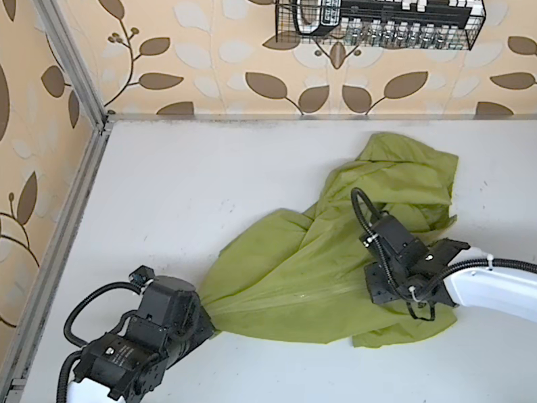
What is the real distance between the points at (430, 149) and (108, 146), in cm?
76.1
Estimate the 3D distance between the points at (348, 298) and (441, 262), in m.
0.288
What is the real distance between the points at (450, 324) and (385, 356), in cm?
12.6
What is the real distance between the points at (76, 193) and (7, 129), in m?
0.271
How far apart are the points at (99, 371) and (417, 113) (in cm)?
95.4
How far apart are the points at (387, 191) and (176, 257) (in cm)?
42.9
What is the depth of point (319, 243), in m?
0.908
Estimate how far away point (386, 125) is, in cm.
122.1
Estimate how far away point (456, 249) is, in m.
0.662
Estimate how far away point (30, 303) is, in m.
0.982
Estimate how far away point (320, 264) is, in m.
0.892
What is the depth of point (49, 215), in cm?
105.7
